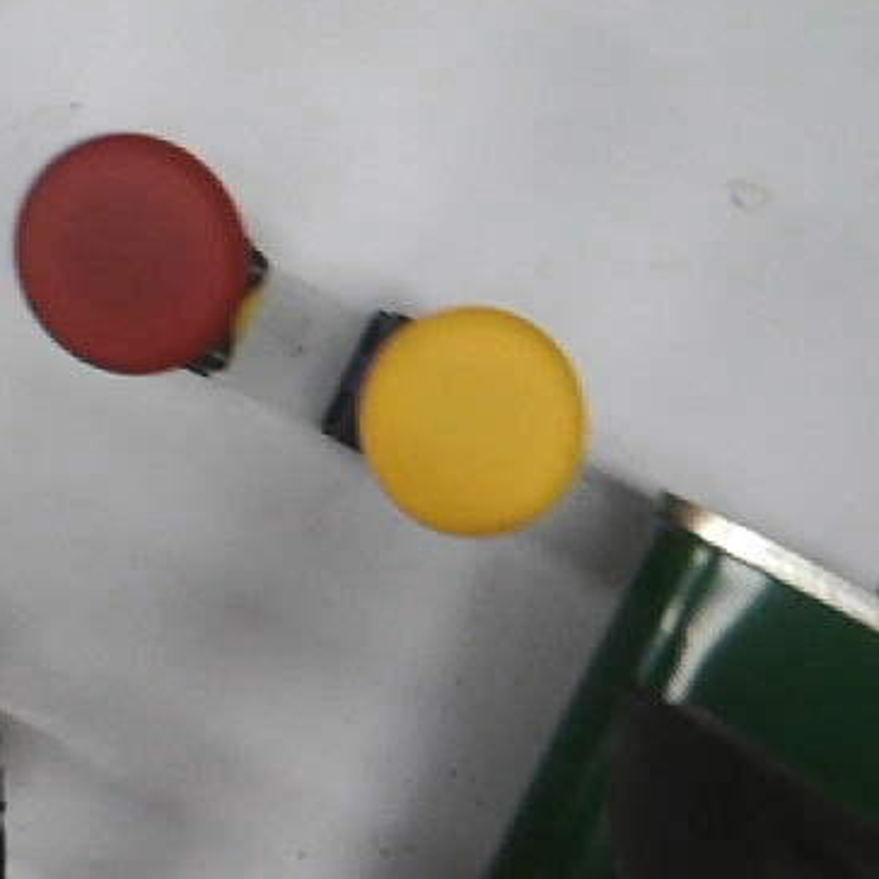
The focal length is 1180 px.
> Which way would a fan aimed from the red round cap at pixel 134,245 at the yellow button at pixel 472,423 push the air, left or right as seen by the camera?
right
> If tape were laid horizontally from the left edge of the picture, which would it reach using less tape, the yellow button at pixel 472,423 or the red round cap at pixel 134,245?
the red round cap
